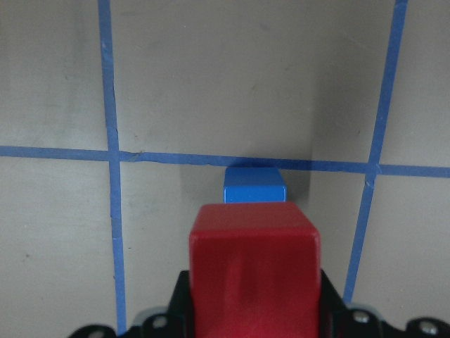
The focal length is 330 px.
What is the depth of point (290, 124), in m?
0.290
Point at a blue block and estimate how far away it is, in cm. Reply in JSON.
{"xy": [247, 184], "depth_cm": 25.8}
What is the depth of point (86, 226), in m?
0.322
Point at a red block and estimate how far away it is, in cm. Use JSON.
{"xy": [255, 257], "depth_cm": 12.9}
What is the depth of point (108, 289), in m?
0.343
